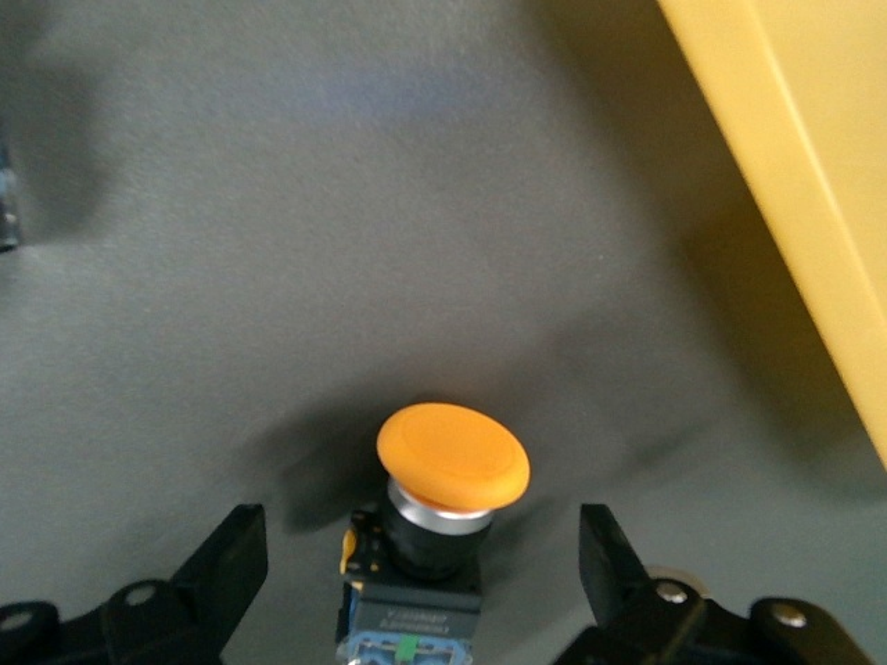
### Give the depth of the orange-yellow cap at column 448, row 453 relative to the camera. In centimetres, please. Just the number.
12.9

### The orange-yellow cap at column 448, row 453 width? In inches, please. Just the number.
1.4

